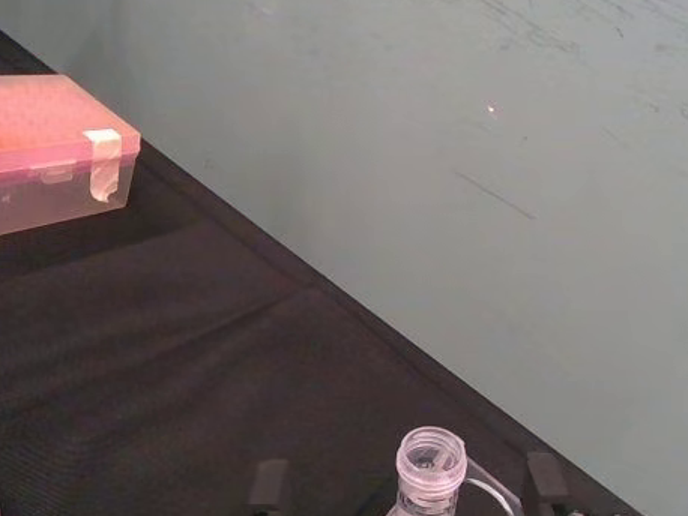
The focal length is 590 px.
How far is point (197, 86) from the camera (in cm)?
86.1
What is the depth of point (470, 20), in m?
0.636
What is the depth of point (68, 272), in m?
0.326
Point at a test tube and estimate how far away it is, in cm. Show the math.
Location: (431, 456)
Edges: (396, 510), (454, 514)
Apparent span = √((454 - 396)² + (514 - 510)²) = 58 px
Actual span ≈ 1.5 cm
Depth = focal length × actual span / apparent span = 590 × 1.5 / 58 = 15.3 cm
